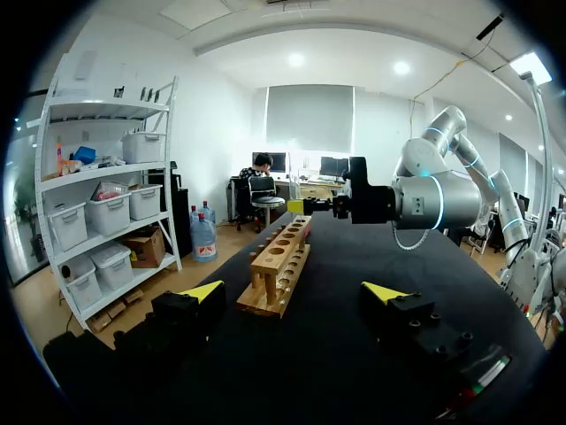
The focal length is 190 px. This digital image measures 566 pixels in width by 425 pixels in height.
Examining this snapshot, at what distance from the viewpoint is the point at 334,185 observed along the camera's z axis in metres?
2.298

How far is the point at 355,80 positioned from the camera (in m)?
2.043

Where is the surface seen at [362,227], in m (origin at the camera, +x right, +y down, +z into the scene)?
(0.259, 0.043, 0.652)

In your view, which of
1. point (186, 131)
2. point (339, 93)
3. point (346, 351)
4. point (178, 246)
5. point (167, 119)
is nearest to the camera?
point (346, 351)

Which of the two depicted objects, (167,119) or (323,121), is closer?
(167,119)

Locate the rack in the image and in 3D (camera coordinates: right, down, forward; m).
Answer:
(279, 266), at (-0.015, 0.060, 0.214)

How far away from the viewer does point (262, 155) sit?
221.8cm

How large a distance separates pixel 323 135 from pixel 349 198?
2669 millimetres

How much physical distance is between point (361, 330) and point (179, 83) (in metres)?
2.533

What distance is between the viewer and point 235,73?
2114mm

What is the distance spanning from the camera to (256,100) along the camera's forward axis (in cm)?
284.4

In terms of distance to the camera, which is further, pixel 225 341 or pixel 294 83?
pixel 294 83

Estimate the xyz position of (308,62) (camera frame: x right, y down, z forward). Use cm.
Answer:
(21.1, -196.7, 178.1)

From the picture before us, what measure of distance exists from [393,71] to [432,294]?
254.7 centimetres

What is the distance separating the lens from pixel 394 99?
7.025 feet

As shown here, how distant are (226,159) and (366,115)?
225.7cm

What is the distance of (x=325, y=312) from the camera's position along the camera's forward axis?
0.244 meters

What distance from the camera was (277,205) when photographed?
1909 millimetres
